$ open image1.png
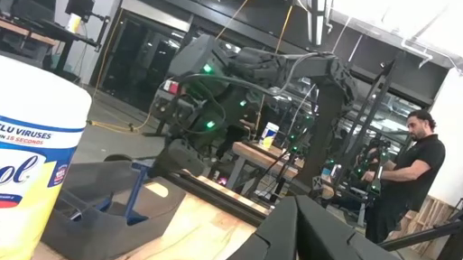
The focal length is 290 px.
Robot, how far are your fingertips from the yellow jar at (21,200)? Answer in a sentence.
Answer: The yellow jar at (21,200) lies roughly 0.256 meters from the fingertips.
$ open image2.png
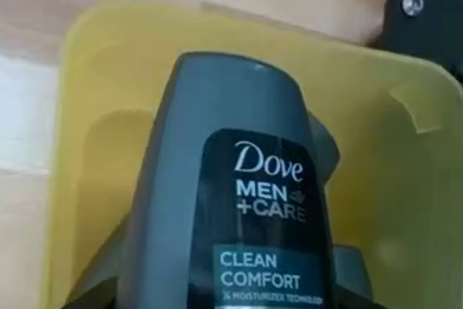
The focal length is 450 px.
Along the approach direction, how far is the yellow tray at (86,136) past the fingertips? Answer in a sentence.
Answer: The yellow tray at (86,136) lies ahead of the gripper tips, along the gripper axis, by 0.082 meters.
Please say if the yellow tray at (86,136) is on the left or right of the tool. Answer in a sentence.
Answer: Measured against the claw, the yellow tray at (86,136) lies left.
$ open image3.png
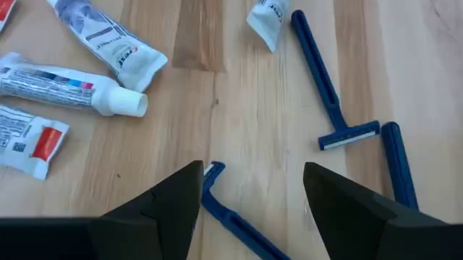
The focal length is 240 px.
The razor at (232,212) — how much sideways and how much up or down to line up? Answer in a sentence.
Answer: The in-plane displacement between the gripper axis and the razor at (232,212) amounts to 0.011 meters to the left and 0.044 meters down.
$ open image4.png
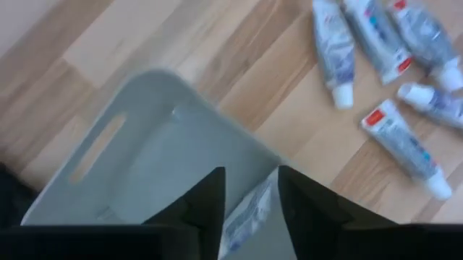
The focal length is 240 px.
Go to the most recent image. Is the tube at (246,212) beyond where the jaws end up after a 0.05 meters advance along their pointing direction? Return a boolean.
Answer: true
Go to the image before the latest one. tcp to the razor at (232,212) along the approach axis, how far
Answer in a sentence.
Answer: The gripper's remaining advance to be level with the razor at (232,212) is 0.024 meters.
